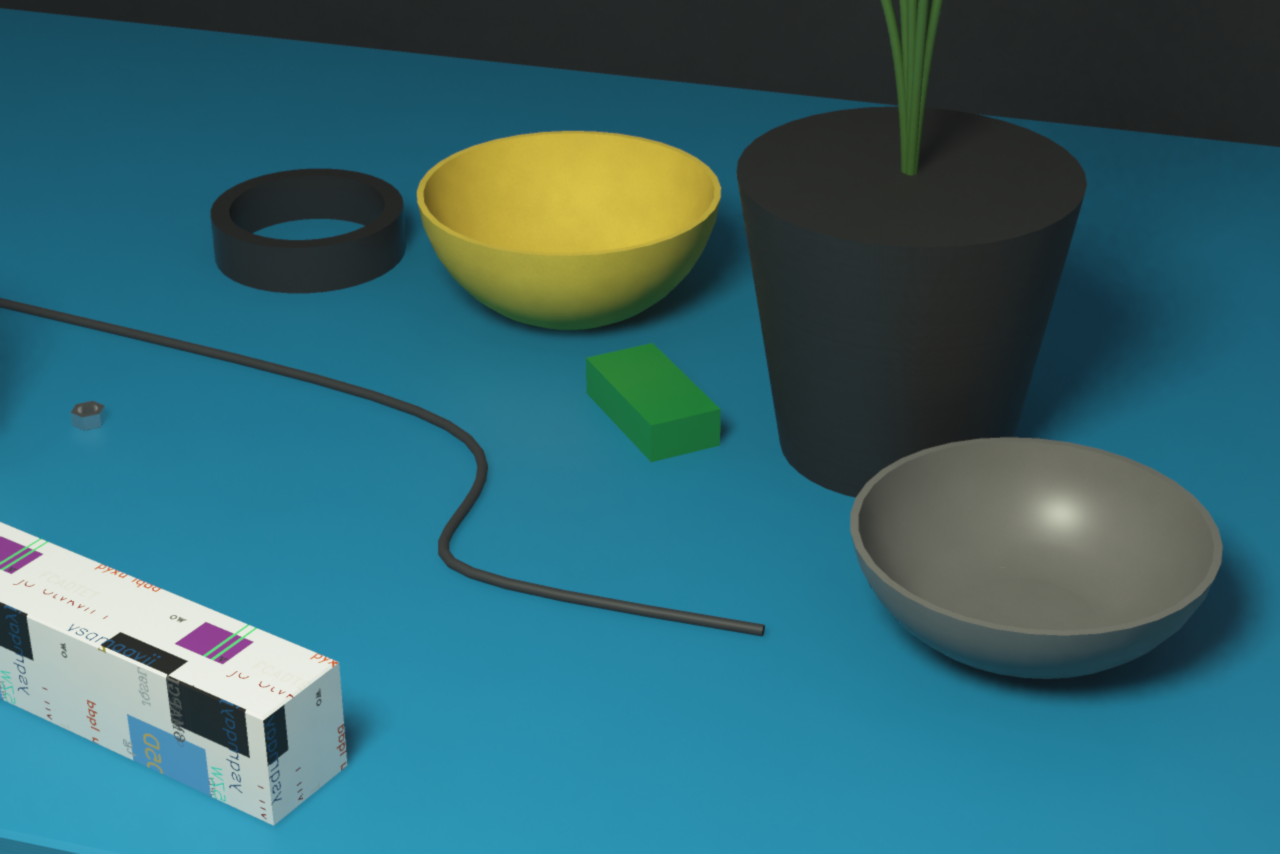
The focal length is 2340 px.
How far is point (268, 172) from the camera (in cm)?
124.2
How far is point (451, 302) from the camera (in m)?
1.109
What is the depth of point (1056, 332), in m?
1.081
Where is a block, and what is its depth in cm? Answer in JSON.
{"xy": [653, 402], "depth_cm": 98.7}
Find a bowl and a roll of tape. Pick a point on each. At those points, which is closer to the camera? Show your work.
Bowl: at (1034, 554), depth: about 90.5 cm
Roll of tape: at (311, 256), depth: about 110.8 cm
Comparison: 90.5 < 110.8
Answer: bowl
